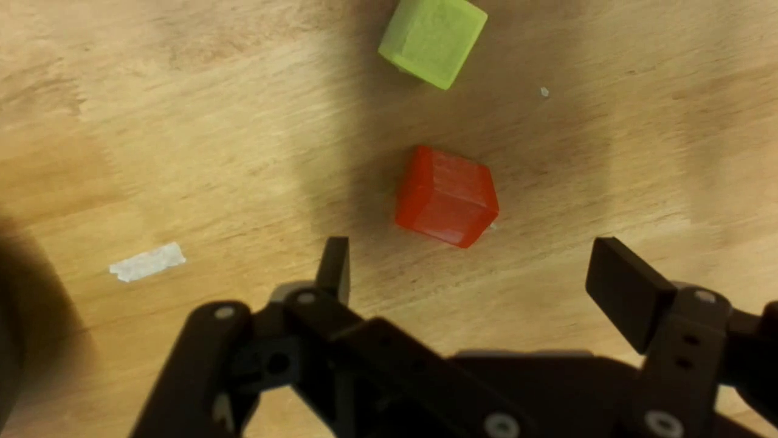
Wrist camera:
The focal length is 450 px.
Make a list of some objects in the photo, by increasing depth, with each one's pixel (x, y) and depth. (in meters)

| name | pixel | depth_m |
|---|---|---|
| yellow-green cube | [431, 41] | 0.173 |
| red cube | [450, 199] | 0.183 |
| white tape piece | [142, 265] | 0.237 |

